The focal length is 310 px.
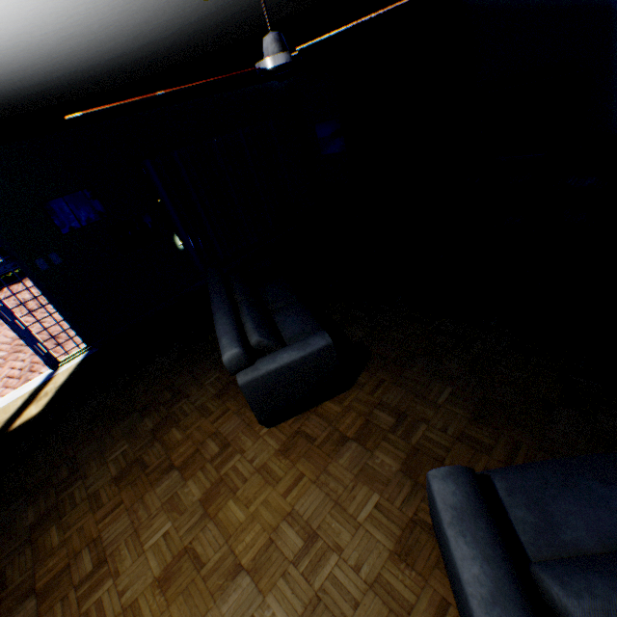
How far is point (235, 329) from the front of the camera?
3035 mm

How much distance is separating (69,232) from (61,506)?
12.9 ft

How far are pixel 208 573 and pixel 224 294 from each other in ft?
8.45

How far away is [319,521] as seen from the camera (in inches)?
92.4

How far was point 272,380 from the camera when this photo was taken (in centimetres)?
284

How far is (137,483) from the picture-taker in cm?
304

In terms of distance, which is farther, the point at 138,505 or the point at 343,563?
the point at 138,505

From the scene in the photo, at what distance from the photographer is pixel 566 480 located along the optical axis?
1.66m

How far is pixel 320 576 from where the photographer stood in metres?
2.07

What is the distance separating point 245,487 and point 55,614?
1.56 meters

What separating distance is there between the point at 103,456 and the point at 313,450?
2.44m

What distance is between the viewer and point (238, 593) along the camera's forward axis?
2.11 m

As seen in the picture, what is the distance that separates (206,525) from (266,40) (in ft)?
10.8

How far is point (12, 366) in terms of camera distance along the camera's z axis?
609cm

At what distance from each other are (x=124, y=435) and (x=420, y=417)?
3.32 meters

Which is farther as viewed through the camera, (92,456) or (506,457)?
(92,456)

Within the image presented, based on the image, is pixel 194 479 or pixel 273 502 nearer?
pixel 273 502

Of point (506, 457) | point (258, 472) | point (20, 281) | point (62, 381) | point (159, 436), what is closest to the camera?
point (506, 457)

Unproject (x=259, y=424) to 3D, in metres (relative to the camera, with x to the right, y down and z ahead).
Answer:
(-0.51, 1.22, 3.24)

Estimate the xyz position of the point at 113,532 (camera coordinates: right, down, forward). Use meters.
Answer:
(-1.71, 1.96, 2.70)

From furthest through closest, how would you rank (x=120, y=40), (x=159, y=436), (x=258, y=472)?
(x=159, y=436) > (x=258, y=472) > (x=120, y=40)

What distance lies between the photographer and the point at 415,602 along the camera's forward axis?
1855 millimetres

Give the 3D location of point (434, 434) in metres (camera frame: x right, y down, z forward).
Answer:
(1.09, 1.09, 2.67)
